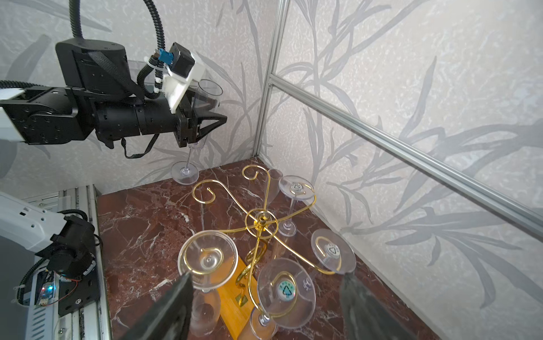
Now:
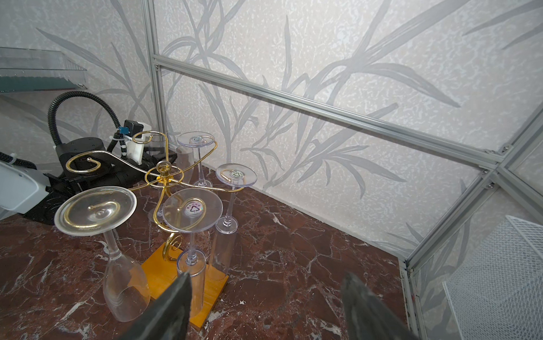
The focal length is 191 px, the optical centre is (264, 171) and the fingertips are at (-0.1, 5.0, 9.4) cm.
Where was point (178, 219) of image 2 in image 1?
[270, 300]
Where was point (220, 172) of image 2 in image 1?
[315, 240]
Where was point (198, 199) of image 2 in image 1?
[290, 276]
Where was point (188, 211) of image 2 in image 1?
[280, 292]
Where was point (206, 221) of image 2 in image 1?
[295, 311]
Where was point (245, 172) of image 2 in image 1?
[342, 248]
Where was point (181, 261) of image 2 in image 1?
[255, 315]
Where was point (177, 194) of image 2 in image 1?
[272, 264]
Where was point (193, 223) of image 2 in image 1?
[284, 311]
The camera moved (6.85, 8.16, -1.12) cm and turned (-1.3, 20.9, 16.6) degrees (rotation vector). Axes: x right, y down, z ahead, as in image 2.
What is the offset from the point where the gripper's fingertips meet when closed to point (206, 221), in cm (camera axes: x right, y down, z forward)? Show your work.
In image 1: (295, 311)
Lens distortion: small
With the camera's turn undone = (295, 311) rotated by (1.3, -20.9, -16.6) degrees = (263, 296)
Parallax in y = 296 - 221 = 75 px
Pixels from centre = 296 - 171 = 125 px
Depth = (focal length · move down - pixels from centre · move ahead) / parallax = (191 · 8.16 - 125 · (-1.12)) / 75 = (1558.56 - (-140)) / 75 = 1698.56 / 75 = 22.6 cm
Right of the camera ≈ -6.9 cm
Down from the camera ≈ 5.5 cm
Offset = (right, down, depth) - fingertips = (-6.9, 5.5, 22.6) - (-0.1, 5.0, 9.4) = (-6.8, 0.5, 13.2) cm
Between the fingers? no
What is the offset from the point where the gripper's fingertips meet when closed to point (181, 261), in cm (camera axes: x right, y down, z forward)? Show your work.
In image 1: (255, 315)
Lens distortion: small
With the camera's turn undone = (255, 315) rotated by (1.3, -20.9, -16.6) degrees = (227, 321)
Parallax in y = 321 - 261 = 60 px
Pixels from centre = 321 - 171 = 150 px
Depth = (focal length · move down - pixels from centre · move ahead) / parallax = (191 · 8.16 - 150 · (-1.12)) / 60 = (1558.56 - (-168)) / 60 = 1726.56 / 60 = 28.8 cm
Right of the camera ≈ -12.5 cm
Down from the camera ≈ 12.6 cm
Offset = (right, down, depth) - fingertips = (-12.5, 12.6, 28.8) - (-0.1, 5.0, 9.4) = (-12.4, 7.6, 19.4) cm
Between the fingers? no
